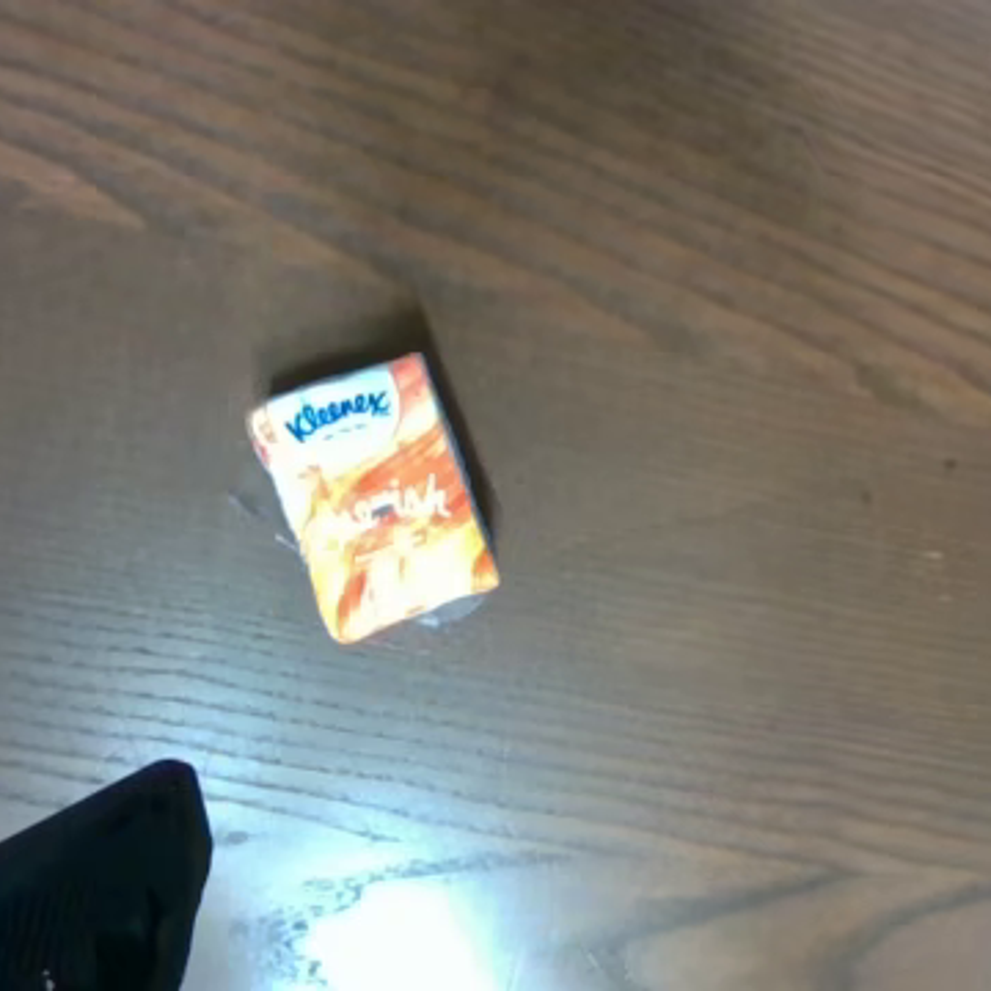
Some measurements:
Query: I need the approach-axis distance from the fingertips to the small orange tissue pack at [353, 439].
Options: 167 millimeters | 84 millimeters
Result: 167 millimeters
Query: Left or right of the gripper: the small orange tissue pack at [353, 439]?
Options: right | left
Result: left
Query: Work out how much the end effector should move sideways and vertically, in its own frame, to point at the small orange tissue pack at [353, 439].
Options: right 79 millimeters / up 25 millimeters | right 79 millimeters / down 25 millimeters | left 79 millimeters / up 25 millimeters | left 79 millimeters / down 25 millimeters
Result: left 79 millimeters / down 25 millimeters
